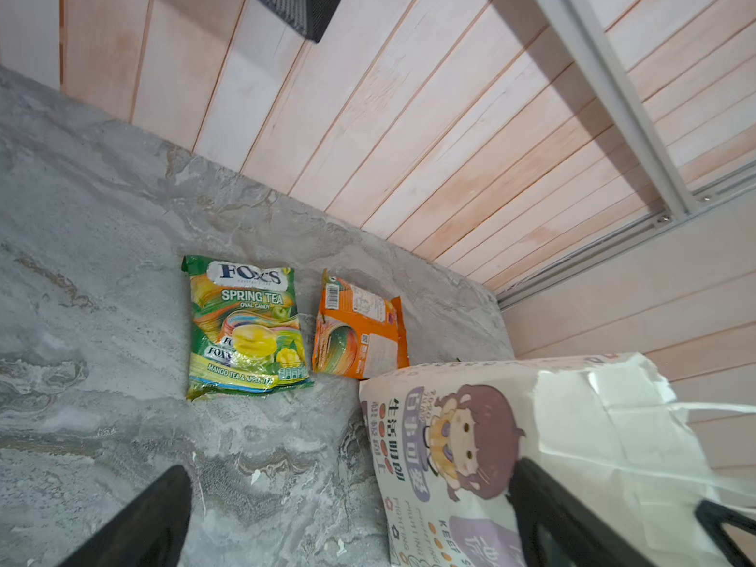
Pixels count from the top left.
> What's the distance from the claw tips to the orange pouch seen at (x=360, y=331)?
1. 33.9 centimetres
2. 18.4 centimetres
1
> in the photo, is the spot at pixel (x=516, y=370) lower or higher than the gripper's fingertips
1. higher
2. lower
1
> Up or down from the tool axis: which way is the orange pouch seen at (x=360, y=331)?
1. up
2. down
2
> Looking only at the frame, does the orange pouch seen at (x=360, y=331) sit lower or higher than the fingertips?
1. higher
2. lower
1
